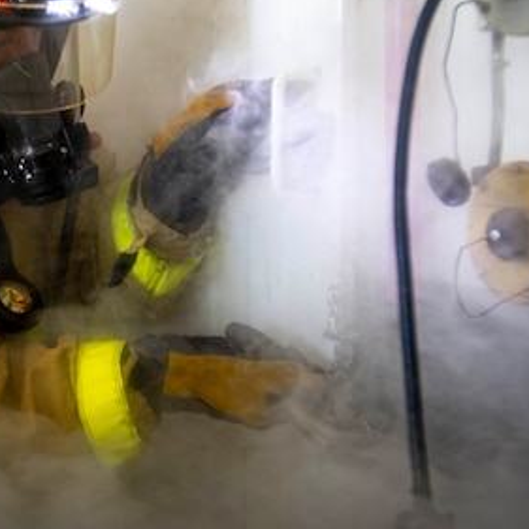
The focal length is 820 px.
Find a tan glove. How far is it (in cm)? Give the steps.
Pixel: (224, 375)
Opposite edges: (136, 368), (324, 384)
Span in the image = √((324 - 136)² + (384 - 368)²) = 189 px
Actual span ≈ 23.9 cm
Distance = focal length × actual span / span in the image = 820 × 23.9 / 189 = 103.7 cm
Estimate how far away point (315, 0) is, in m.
0.998
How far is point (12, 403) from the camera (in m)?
0.964
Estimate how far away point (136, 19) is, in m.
1.336
